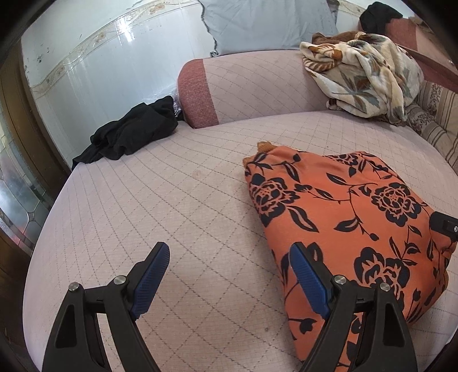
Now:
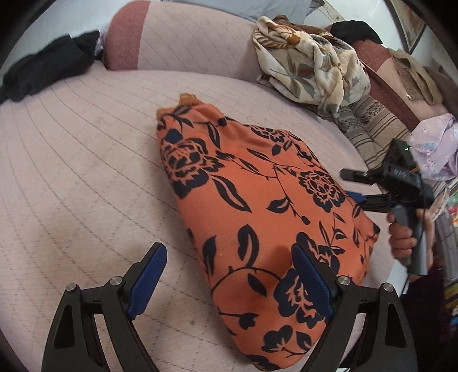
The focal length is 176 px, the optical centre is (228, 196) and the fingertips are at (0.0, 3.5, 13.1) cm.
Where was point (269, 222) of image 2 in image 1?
[335, 239]
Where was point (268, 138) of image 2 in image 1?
[343, 163]
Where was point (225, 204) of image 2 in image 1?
[297, 227]
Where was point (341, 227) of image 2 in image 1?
[415, 240]
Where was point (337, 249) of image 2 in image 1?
[409, 262]
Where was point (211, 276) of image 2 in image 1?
[285, 287]
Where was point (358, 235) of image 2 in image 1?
[432, 248]
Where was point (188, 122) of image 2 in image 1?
[267, 166]
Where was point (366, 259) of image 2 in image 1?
[441, 272]
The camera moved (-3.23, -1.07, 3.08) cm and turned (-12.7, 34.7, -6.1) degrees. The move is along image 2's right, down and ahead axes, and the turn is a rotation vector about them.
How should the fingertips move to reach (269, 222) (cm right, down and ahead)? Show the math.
Match in image 1: (335, 239)
Lens distortion: too large to triangulate
Depth: about 12.8 cm
Right of the camera = (x - centre x) * depth / focal length = (269 - 228) * 12.8 / 176 = 3.0 cm
Down from the camera = (y - centre y) * depth / focal length = (222 - 196) * 12.8 / 176 = 1.9 cm
Offset = (right, down, depth) - fingertips = (3.0, 1.9, 12.8) - (0.0, 3.5, 13.1) = (3.0, -1.6, -0.3) cm
Would the fingertips close on that exact spot? maybe
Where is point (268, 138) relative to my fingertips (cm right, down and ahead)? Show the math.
Match in image 1: (343, 163)
Lens distortion: too large to triangulate
Depth: about 22.9 cm
Right of the camera: about 5.6 cm
Down from the camera: about -8.0 cm
Offset = (right, down, depth) - fingertips = (5.6, -8.0, 22.9) - (0.0, 3.5, 13.1) = (5.6, -11.5, 9.8) cm
Would the fingertips close on that exact spot? no
